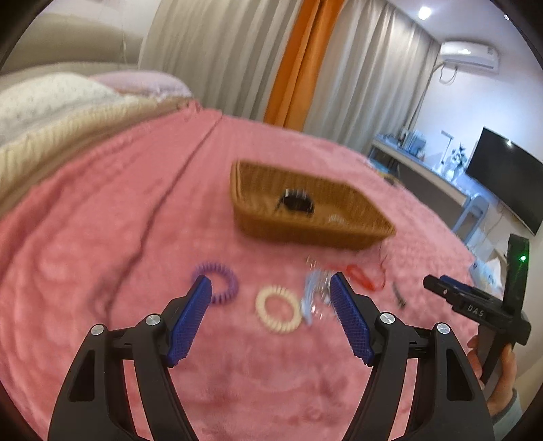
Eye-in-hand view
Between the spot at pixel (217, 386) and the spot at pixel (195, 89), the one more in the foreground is the spot at pixel (217, 386).
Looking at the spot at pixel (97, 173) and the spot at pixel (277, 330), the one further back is the spot at pixel (97, 173).
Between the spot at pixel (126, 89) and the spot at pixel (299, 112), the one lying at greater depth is the spot at pixel (299, 112).
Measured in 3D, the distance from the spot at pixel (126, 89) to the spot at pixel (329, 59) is 193.2 cm.
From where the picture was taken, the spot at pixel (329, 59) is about 156.7 cm away.
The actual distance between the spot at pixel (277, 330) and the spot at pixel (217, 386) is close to 8.3 cm.
